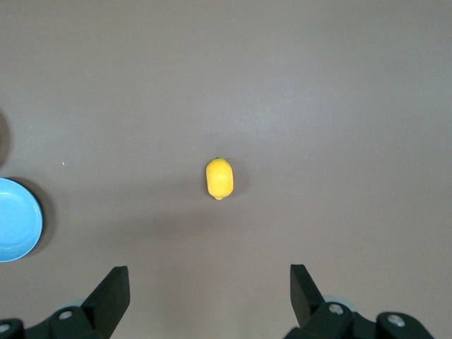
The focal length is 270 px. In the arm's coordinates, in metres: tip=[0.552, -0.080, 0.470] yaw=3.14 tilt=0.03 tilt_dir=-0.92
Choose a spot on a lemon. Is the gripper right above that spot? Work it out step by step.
Lemon: pixel (219, 171)
Where the gripper would land: (224, 181)
Offset right in the image ≈ -0.011 m
Offset up in the image ≈ 0.021 m
Image right, in the arm's axes = (cos(yaw), sin(yaw)) = (cos(3.14), sin(3.14)) = (-1.000, 0.002)
Image up, in the arm's axes = (-sin(yaw), cos(yaw)) = (-0.002, -1.000)
Move = offset right * image right + offset up * image up = -0.011 * (-1.000, 0.002) + 0.021 * (-0.002, -1.000) = (0.011, -0.021) m
Target = tip + move = (0.552, -0.080) + (0.011, -0.021) = (0.563, -0.101) m
Length of the move = sqrt(0.011^2 + (-0.021)^2) = 0.024 m
Lined up (within 0.02 m)? 0.024 >= 0.02, so no
